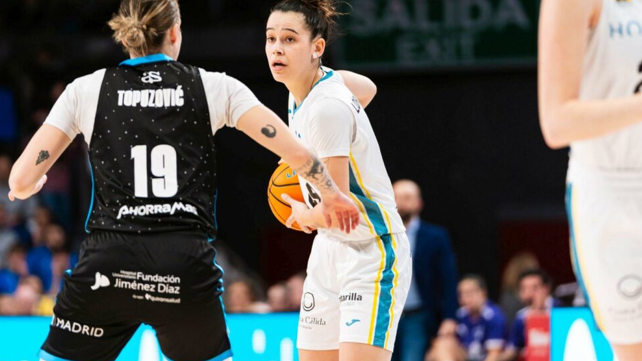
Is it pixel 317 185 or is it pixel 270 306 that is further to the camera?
pixel 270 306

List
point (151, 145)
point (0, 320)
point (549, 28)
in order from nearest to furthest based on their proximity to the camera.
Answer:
point (549, 28), point (151, 145), point (0, 320)

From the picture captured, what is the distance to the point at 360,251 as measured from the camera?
857cm

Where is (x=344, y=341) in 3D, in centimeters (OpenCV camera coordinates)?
(10, 65, 827)

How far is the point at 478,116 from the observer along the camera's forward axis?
28.1 metres

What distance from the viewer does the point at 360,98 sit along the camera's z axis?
959 cm

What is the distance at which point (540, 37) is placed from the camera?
6098mm

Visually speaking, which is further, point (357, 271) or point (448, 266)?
point (448, 266)

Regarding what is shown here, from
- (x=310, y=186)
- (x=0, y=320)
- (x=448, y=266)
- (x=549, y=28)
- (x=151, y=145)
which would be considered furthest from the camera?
(x=448, y=266)

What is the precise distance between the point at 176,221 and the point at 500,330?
941 cm

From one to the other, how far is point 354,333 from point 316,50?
138 cm

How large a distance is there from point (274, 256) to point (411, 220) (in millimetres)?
14801

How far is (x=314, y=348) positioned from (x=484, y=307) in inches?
324

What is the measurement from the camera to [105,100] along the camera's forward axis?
7363 millimetres

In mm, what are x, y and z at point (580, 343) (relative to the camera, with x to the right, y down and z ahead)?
(1595, 1001, 12582)

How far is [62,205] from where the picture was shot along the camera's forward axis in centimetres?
2485

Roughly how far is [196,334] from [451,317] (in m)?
8.50

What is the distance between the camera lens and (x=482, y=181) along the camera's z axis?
1128 inches

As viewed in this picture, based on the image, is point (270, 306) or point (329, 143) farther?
point (270, 306)

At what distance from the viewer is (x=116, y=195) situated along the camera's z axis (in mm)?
7331

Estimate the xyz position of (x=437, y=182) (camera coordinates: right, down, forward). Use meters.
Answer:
(1.64, 0.03, 28.85)

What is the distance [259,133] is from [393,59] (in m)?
18.7

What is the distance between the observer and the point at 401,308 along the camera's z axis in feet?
28.0
